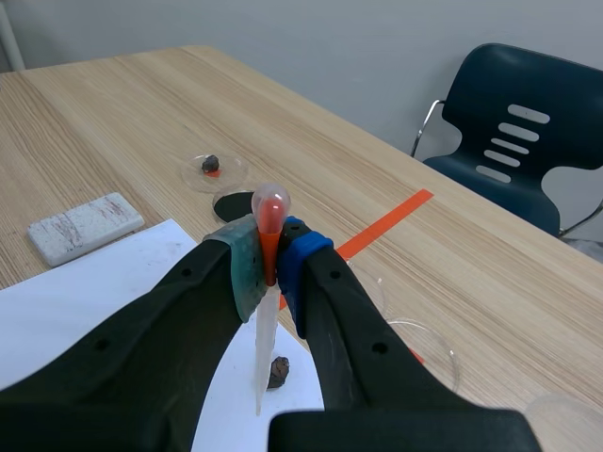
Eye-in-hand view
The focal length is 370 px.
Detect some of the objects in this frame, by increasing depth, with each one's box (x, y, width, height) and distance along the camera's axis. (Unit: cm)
- dark brown rock: [268, 357, 21, 32], 30.5 cm
- clear petri dish: [525, 395, 78, 57], 32.2 cm
- white paper sheet: [0, 220, 323, 232], 32.5 cm
- clear petri dish: [388, 318, 73, 74], 35.6 cm
- clear petri dish: [347, 260, 40, 57], 40.8 cm
- orange tape strip: [280, 189, 153, 120], 44.0 cm
- black round disc: [214, 192, 39, 30], 46.1 cm
- dark brown rock: [202, 154, 18, 19], 49.9 cm
- clear petri dish: [181, 154, 67, 39], 52.2 cm
- dark blue plastic chair: [411, 44, 192, 192], 102.4 cm

